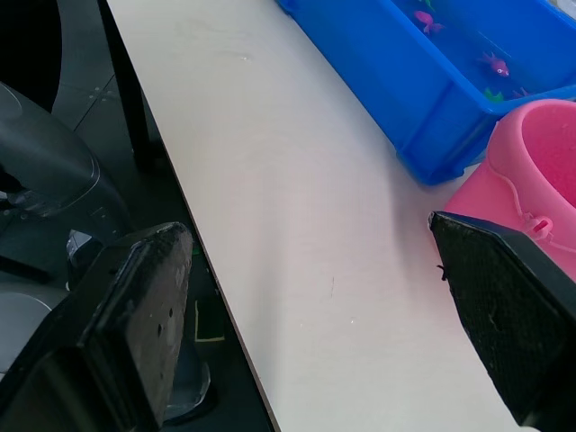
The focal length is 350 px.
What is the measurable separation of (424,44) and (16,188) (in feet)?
1.402

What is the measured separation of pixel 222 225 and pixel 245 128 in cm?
8.8

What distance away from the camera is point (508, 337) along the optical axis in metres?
0.068

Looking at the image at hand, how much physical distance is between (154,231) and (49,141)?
15.01 inches

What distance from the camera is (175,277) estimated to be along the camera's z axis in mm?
84

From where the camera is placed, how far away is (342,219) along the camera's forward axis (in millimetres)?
248

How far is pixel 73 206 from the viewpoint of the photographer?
0.436 metres

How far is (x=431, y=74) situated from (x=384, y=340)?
180mm

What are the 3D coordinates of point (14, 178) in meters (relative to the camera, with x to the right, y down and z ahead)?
(-0.290, -0.036, 0.369)

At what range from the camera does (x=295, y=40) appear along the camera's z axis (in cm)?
35.0

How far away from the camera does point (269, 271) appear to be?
0.716 feet

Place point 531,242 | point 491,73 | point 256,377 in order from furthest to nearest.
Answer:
point 491,73 > point 256,377 > point 531,242

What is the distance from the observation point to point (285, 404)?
180mm

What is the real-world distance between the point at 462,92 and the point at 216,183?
17.2 cm

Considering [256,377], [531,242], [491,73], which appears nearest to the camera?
[531,242]

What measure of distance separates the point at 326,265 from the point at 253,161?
93 mm

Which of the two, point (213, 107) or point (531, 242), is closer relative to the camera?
point (531, 242)

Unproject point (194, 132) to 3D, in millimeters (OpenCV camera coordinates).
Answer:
(-70, -60, 265)

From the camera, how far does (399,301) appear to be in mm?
221

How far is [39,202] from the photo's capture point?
0.409 m

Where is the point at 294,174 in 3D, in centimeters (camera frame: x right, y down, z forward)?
(0.5, -2.9, 26.0)

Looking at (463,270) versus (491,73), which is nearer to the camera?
(463,270)
